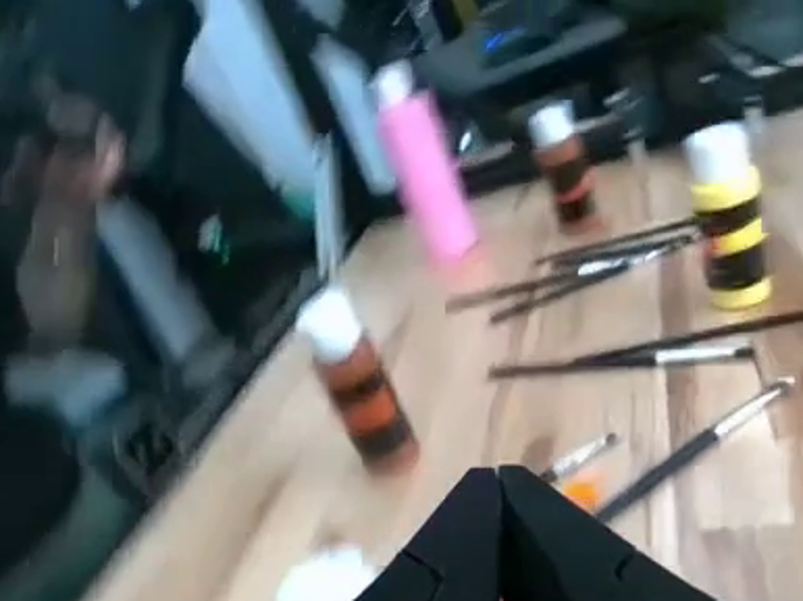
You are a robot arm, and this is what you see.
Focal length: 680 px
If a flash went off at the camera, which object would its light reach first, the tall pink bottle located at x=412, y=132 or the small brown bottle located at x=348, y=362? -> the small brown bottle
Assuming identical actual sizes, which would cover fewer pixels: the tall pink bottle located at x=412, y=132 or the small brown bottle located at x=348, y=362? -> the tall pink bottle
If this image loads line by line from the bottom up, which of the small brown bottle located at x=348, y=362 or the tall pink bottle located at x=412, y=132 appears on screen first? -> the small brown bottle
